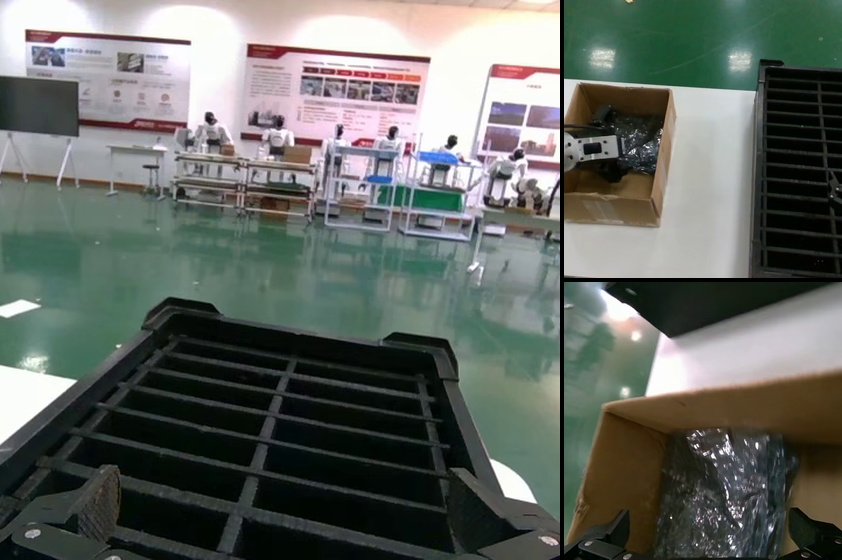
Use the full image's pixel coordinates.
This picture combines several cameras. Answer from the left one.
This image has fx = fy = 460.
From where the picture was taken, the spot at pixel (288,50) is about 585 centimetres away.
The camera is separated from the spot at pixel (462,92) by 564 centimetres.
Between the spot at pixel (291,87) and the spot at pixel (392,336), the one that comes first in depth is the spot at pixel (392,336).
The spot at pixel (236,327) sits 54 centimetres from the camera.
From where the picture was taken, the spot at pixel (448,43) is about 556 centimetres away.
